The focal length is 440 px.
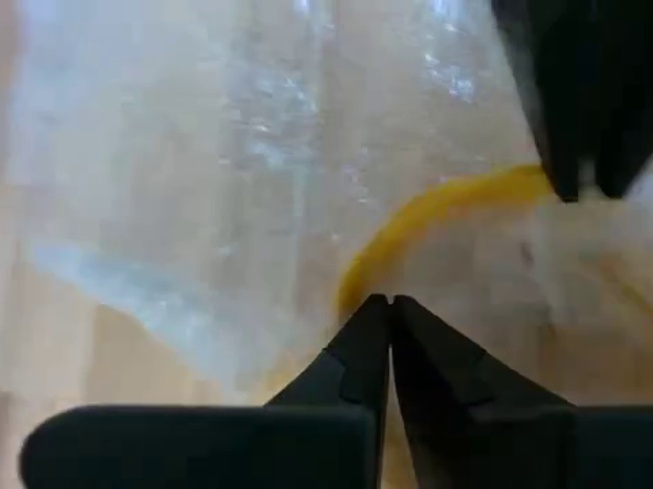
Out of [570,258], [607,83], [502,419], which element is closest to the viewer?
[502,419]

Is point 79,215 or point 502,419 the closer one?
point 502,419

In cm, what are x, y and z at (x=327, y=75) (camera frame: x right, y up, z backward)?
(0.1, 7.7, -20.1)

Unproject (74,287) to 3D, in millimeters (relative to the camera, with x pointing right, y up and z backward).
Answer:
(-114, -19, -207)

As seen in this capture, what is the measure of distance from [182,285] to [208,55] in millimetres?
107

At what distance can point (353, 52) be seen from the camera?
200 mm

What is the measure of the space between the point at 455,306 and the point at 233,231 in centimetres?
10.2

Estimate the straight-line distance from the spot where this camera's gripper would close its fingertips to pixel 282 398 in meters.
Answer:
0.054

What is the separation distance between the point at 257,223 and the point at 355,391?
0.476 feet

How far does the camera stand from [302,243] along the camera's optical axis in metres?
0.196

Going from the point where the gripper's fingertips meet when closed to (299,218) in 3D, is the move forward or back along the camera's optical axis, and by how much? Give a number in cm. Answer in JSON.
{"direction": "forward", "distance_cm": 8.9}

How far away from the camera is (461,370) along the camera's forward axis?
0.067 m

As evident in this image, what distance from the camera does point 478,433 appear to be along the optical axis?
52 mm

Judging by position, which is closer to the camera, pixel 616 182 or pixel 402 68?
pixel 616 182

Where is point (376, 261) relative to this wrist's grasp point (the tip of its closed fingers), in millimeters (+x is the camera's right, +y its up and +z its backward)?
(3, 12, -81)

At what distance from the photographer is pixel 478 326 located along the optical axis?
180mm

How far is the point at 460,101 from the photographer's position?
0.630 ft

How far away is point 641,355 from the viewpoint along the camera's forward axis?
172mm

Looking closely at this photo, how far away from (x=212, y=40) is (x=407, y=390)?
18.7cm

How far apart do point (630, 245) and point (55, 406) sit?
26.0cm

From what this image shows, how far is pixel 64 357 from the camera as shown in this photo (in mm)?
205

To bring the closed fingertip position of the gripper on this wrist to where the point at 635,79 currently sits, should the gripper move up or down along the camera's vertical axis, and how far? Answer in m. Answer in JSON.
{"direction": "up", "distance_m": 0.048}

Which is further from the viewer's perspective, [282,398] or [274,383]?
[274,383]

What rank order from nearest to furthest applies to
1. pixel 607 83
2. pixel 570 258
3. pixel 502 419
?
pixel 502 419 → pixel 607 83 → pixel 570 258

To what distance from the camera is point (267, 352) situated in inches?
7.64

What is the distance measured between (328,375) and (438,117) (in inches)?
6.15

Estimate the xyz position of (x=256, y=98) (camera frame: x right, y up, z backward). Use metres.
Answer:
(-0.031, 0.066, -0.204)
